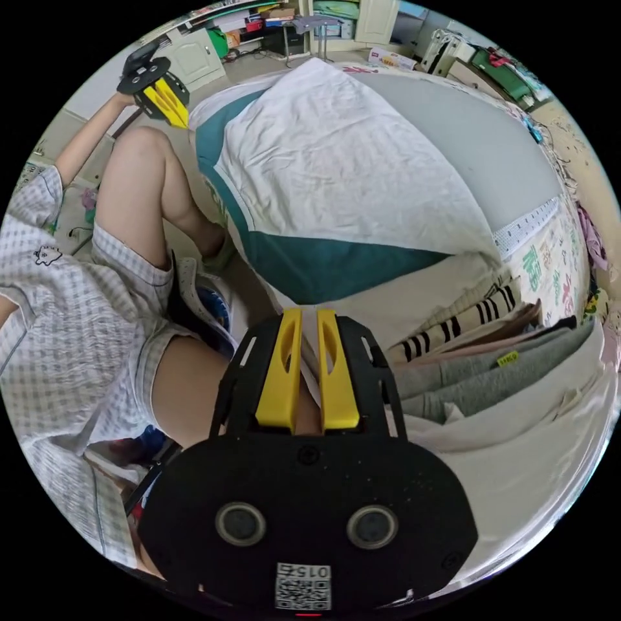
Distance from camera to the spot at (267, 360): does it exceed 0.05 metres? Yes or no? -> Yes.
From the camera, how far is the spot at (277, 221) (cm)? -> ~20.5 centimetres.
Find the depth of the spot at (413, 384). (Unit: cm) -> ~16.7 centimetres.
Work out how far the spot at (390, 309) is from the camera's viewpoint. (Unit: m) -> ~0.215 metres.
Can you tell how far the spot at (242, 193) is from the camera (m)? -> ~0.207 metres.
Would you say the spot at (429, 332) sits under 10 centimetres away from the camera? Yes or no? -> No.
